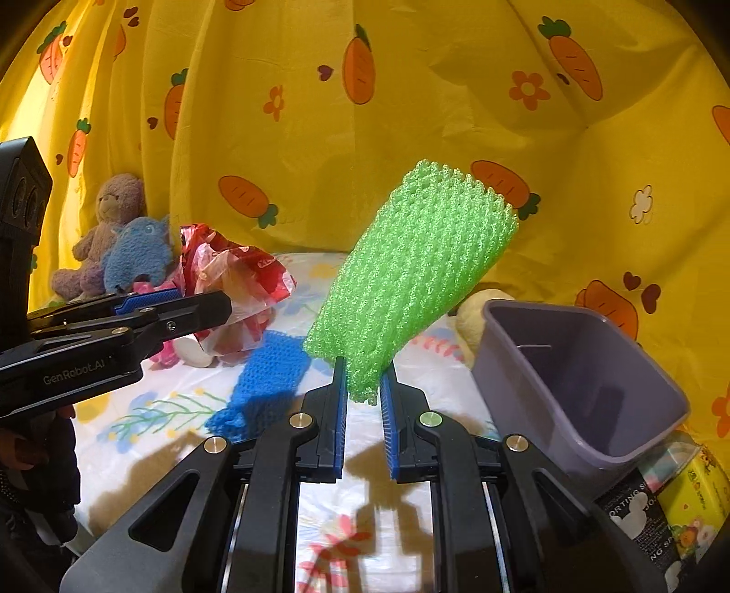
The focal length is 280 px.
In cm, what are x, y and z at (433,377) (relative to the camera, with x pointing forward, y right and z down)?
(30.0, 7.9, 8.9)

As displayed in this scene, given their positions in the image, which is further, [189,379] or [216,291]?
[189,379]

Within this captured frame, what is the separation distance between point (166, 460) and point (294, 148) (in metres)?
0.528

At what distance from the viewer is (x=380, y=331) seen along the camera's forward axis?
4.12 inches

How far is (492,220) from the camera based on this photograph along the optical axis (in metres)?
0.119

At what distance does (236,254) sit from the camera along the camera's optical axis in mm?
147

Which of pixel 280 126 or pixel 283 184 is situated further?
pixel 283 184

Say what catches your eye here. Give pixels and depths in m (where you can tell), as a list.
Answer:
- grey bin (579, 388): 0.318 m
- floral sheet (365, 538): 0.145 m
- green foam net (410, 274)

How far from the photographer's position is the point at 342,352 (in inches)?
4.44

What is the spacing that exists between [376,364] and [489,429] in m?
0.198

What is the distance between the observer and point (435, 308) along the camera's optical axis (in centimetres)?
10.9

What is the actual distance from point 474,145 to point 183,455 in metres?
0.657

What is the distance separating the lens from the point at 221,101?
445mm

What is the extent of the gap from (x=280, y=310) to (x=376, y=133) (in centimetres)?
33.6

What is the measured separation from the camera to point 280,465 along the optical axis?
59 millimetres

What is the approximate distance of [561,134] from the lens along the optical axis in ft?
1.283

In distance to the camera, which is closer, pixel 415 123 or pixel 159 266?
pixel 415 123

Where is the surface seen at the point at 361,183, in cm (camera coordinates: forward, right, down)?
(45.5, -0.3, -19.8)
